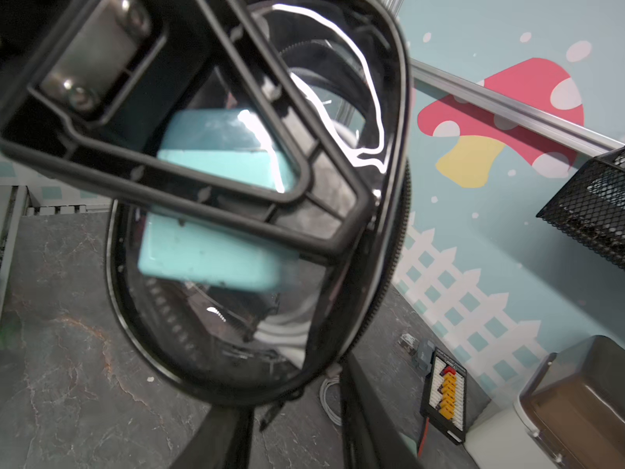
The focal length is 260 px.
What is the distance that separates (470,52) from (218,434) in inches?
28.45

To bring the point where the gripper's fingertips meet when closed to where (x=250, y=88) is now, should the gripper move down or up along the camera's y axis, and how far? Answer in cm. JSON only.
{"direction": "up", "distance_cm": 7.7}

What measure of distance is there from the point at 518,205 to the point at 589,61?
0.739 feet

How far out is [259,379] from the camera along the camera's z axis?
64mm

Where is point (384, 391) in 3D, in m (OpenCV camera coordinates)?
(0.122, 0.251, 0.468)

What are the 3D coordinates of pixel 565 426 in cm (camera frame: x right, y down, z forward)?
(30.8, 21.9, 35.4)

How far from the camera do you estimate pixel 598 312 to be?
46.3 centimetres

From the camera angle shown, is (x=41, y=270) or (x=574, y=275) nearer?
(x=41, y=270)

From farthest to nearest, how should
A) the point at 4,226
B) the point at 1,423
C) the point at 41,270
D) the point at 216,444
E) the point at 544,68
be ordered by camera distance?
the point at 544,68
the point at 4,226
the point at 41,270
the point at 1,423
the point at 216,444

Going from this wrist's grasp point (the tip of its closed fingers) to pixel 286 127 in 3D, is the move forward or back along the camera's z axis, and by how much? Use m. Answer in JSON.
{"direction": "back", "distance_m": 0.041}

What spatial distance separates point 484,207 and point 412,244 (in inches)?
7.00

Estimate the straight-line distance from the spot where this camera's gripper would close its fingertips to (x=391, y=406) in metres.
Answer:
0.440

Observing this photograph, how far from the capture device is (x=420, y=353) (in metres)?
0.533

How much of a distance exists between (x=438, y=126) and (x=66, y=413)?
2.570ft

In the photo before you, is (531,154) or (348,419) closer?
(348,419)

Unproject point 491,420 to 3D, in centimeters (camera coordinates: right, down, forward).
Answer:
(26.3, 25.7, 41.9)

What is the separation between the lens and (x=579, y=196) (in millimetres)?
333

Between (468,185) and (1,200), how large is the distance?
0.911m

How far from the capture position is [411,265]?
0.699 m

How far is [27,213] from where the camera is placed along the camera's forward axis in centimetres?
44.4

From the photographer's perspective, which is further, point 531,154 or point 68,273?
point 531,154

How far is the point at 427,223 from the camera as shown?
0.659 meters

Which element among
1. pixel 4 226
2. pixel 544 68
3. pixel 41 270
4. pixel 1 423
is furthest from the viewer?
pixel 544 68

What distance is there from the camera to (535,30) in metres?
0.484

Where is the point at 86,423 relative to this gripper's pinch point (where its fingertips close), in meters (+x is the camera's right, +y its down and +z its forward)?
(-0.252, 0.153, 0.188)

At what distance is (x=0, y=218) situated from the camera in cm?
40.8

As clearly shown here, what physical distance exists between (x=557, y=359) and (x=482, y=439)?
169 mm
